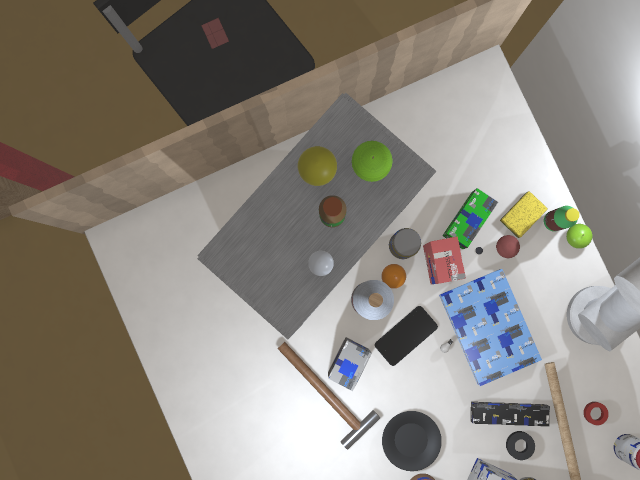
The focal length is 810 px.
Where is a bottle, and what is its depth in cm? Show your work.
Pixel: (372, 299)
Endpoints: (351, 300), (393, 300)
Apparent size = 393 - 351 = 42 px
True size: about 9.1 cm
Depth = focal length * true size / apparent size = 810 * 9.1 / 42 = 175.5 cm
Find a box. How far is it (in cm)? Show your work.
Pixel: (470, 218)
Endpoints: (458, 236), (486, 194)
Apparent size = sqrt((486 - 458)^2 + (236 - 194)^2) = 50 px
True size: about 12.2 cm
Depth = focal length * true size / apparent size = 810 * 12.2 / 50 = 197.6 cm
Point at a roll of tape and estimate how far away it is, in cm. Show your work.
Pixel: (526, 451)
Endpoints: (506, 445), (534, 445)
Apparent size = 534 - 506 = 28 px
True size: about 6.7 cm
Depth = focal length * true size / apparent size = 810 * 6.7 / 28 = 193.8 cm
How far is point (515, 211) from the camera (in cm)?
197.8
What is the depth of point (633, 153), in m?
1.970
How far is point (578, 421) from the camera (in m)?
1.965
